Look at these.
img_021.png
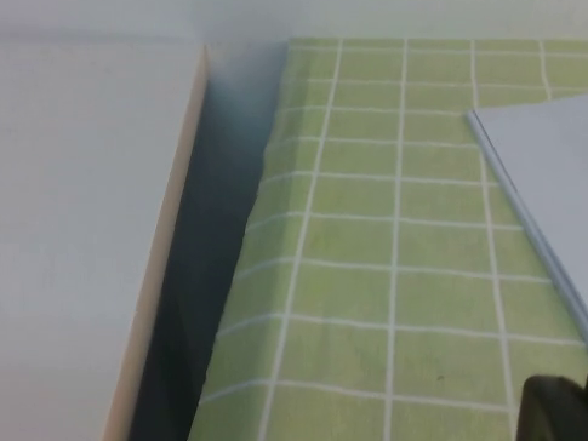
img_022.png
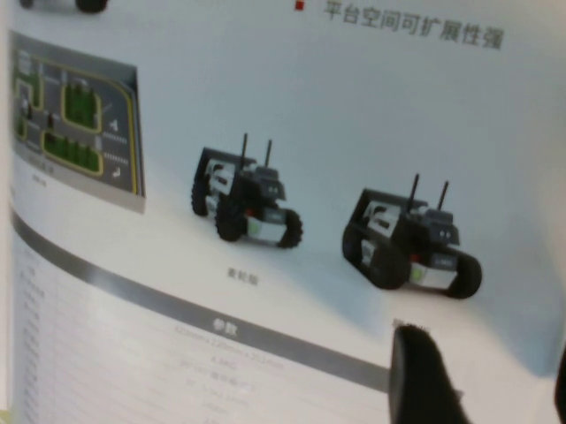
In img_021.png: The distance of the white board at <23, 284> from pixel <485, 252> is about 266 mm.
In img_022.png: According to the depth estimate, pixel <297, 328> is 143 mm from the camera.
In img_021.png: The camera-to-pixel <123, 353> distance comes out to 378 mm.
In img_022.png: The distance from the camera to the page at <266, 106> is 130 mm.
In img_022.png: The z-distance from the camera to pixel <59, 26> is 152 mm.
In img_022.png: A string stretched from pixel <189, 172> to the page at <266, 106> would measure 29 mm.
